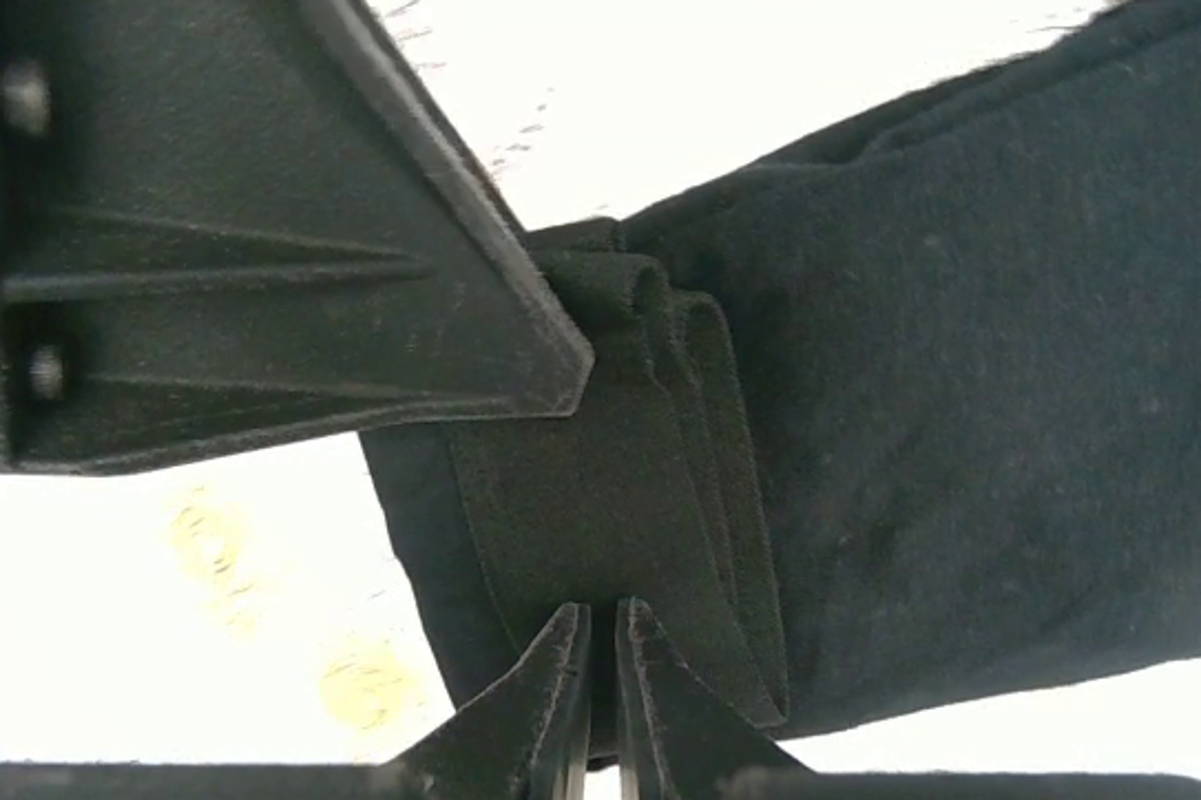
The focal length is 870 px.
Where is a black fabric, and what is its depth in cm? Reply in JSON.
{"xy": [1014, 292], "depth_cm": 13.7}
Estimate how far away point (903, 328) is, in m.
0.14
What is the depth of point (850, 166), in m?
0.14
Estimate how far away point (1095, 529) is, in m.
0.14
